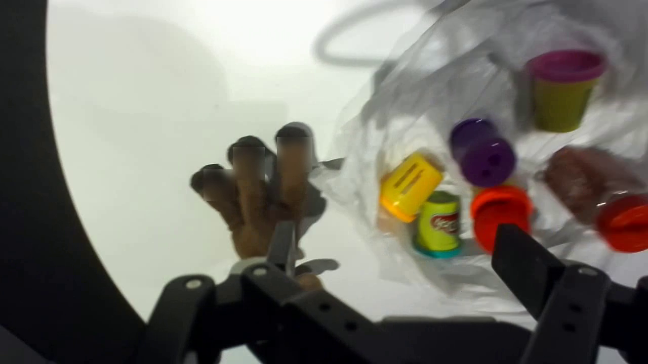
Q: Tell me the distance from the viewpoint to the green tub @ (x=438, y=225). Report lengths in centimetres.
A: 36.5cm
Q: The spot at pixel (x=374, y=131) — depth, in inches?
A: 12.3in
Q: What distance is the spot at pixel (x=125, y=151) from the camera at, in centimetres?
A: 39.7cm
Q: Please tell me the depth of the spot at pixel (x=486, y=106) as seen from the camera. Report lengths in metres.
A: 0.341m
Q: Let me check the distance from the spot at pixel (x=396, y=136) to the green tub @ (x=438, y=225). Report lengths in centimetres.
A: 10.0cm
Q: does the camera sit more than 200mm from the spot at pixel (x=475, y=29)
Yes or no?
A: Yes
